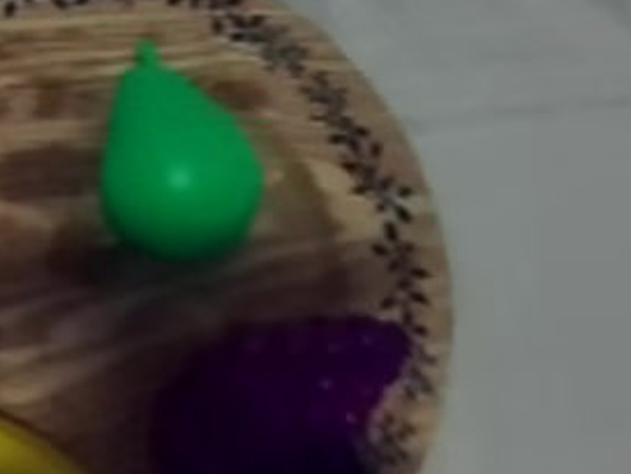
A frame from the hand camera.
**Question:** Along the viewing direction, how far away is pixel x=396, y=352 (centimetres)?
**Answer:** I'd say 35 cm.

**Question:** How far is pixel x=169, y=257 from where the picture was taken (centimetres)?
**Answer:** It's about 34 cm away.

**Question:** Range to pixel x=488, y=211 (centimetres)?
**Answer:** Close to 41 cm.

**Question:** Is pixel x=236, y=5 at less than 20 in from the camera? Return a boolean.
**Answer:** true

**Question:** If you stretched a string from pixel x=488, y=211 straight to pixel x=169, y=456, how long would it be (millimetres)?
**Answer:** My estimate is 187 mm.

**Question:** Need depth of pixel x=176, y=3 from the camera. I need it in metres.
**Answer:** Somewhere near 0.38 m.

